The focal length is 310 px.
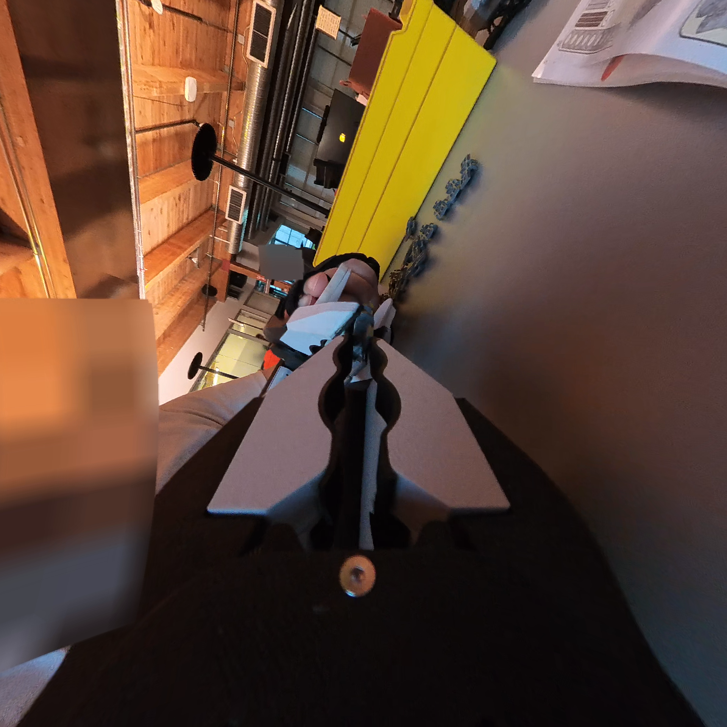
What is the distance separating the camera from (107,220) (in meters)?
3.043

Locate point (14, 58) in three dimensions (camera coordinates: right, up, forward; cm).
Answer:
(-223.9, 195.5, 195.7)

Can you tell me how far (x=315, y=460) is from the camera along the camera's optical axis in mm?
75

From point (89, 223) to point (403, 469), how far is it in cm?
410.2

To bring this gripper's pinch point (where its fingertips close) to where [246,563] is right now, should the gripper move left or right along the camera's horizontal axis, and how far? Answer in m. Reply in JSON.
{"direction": "left", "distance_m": 0.018}

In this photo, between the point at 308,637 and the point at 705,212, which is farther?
the point at 705,212

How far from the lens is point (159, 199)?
4217 millimetres

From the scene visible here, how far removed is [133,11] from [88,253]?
2573 millimetres

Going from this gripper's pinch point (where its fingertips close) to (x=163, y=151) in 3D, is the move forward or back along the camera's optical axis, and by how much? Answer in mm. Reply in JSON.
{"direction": "forward", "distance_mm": 4213}

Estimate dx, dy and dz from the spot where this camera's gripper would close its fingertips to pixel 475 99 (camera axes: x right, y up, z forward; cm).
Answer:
(11.6, 25.6, 15.8)

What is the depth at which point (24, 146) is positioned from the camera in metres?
2.271

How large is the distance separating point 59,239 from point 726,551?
407.5 centimetres

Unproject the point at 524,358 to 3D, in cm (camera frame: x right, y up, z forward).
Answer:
(7.0, 0.2, 13.3)

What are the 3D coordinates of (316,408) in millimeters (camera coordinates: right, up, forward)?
(-14, -13, 91)

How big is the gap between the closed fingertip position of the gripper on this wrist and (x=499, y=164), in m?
0.175

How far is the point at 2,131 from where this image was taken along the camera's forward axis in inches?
85.53

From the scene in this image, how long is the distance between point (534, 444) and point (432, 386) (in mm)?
49

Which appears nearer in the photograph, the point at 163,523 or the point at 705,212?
the point at 163,523

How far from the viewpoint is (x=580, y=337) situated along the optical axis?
4.37 inches

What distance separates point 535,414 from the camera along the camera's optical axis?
0.118 metres

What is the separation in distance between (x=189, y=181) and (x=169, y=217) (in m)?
0.660

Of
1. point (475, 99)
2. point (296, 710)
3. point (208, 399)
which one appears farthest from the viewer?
point (208, 399)

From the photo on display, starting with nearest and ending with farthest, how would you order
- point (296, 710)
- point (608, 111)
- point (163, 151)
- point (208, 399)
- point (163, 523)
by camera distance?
point (296, 710) → point (163, 523) → point (608, 111) → point (208, 399) → point (163, 151)

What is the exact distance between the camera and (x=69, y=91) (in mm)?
2304

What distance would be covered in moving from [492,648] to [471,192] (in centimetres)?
28.1

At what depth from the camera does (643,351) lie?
0.090m

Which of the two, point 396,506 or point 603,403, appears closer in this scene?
point 396,506
